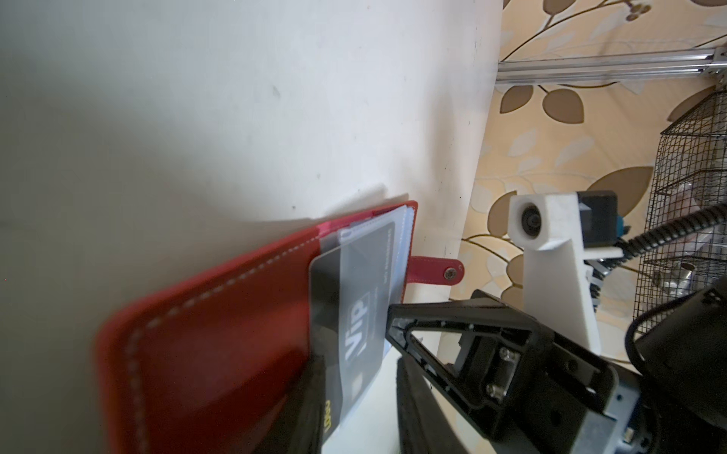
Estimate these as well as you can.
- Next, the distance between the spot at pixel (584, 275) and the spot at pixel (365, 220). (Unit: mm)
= 131
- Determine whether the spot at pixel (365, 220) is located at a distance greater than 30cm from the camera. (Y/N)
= N
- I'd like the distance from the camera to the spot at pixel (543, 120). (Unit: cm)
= 60.1
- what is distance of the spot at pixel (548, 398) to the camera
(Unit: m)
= 0.131
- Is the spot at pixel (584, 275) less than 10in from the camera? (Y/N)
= Y
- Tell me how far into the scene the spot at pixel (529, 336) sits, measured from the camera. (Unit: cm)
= 14.0
